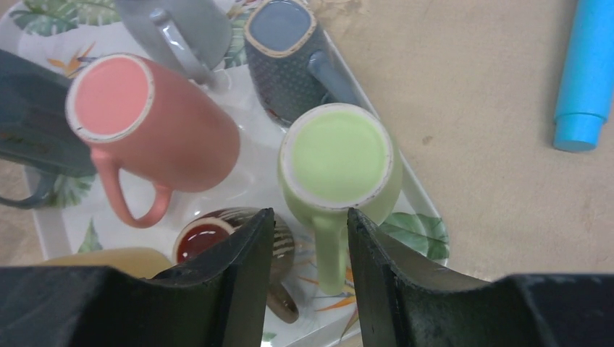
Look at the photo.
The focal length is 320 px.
**From the camera, how far is point (388,118)? Measure in m.**
0.269 m.

**Report the depth value at point (342,105). Measure in m.**
0.163 m.

**From the camera, how far is point (203,191)? Measure in m.**
0.273 m.

**How far are point (342,105) and point (388,176) from each other? Measure in m.**
0.044 m.

